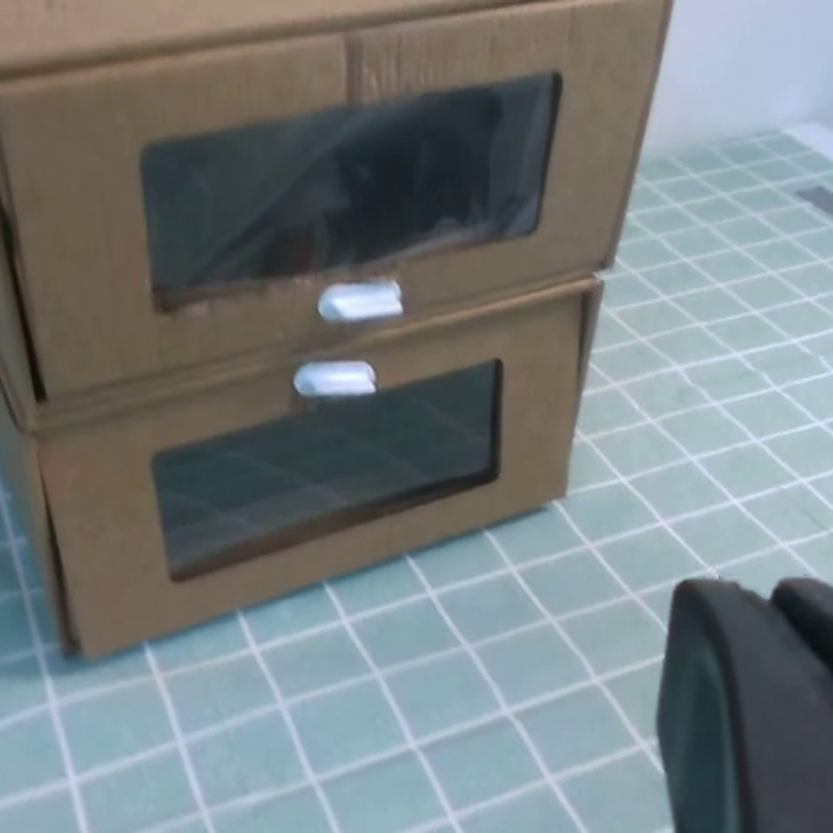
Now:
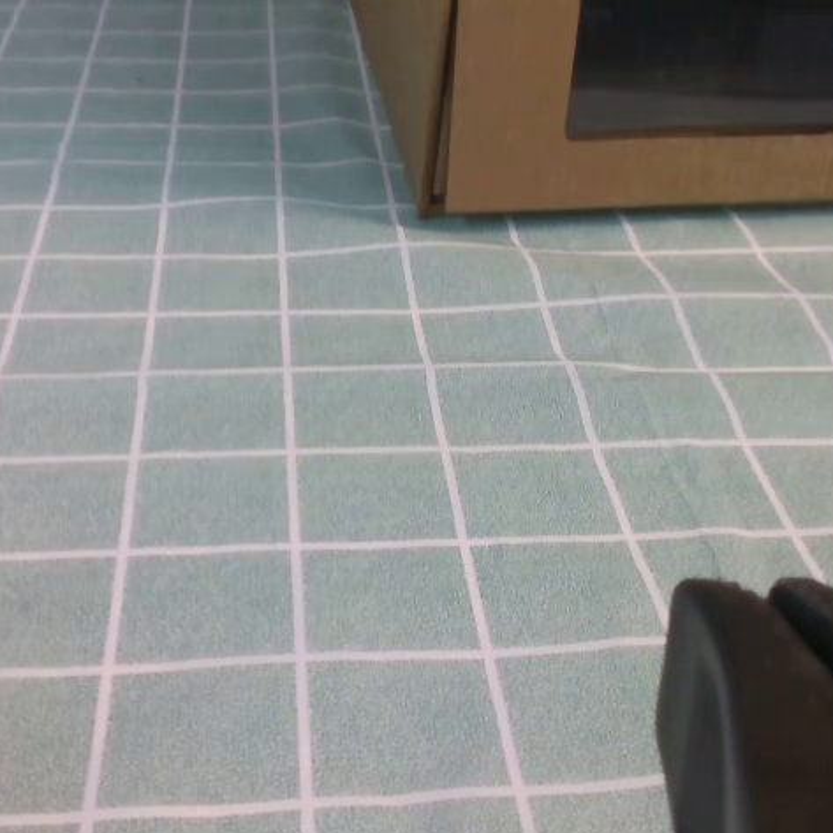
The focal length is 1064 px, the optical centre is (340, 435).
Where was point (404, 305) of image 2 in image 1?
[62, 775]
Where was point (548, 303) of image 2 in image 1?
[184, 739]
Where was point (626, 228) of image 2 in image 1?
[242, 623]
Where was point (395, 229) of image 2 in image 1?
[44, 684]
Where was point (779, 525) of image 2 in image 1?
out of view
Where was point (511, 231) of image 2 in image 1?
[148, 654]
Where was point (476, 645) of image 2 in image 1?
out of view
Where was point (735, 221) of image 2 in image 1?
[327, 590]
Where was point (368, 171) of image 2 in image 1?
[13, 607]
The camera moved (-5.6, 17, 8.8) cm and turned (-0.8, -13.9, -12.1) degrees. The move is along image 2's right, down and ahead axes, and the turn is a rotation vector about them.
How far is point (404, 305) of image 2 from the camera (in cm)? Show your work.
In image 1: (62, 775)
Lens distortion: small
Corrected for the turn = (62, 775) rotated by (0.8, 13.9, 12.1) degrees = (265, 709)
Parallax in y = 709 - 305 = 404 px
Pixels from centre = 709 - 435 = 274 px
Depth = (focal length * move down - pixels from centre * move ahead) / parallax = (1064 * 17 - 274 * 8.8) / 404 = (18088 - 2411.2) / 404 = 15676.8 / 404 = 38.8 cm
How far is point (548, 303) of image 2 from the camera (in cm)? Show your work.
In image 1: (184, 739)
Lens distortion: small
Corrected for the turn = (184, 739) rotated by (0.8, 13.9, 12.1) degrees = (384, 707)
Parallax in y = 707 - 303 = 404 px
Pixels from centre = 707 - 435 = 272 px
Depth = (focal length * move down - pixels from centre * move ahead) / parallax = (1064 * 17 - 272 * 8.8) / 404 = (18088 - 2393.6) / 404 = 15694.4 / 404 = 38.8 cm
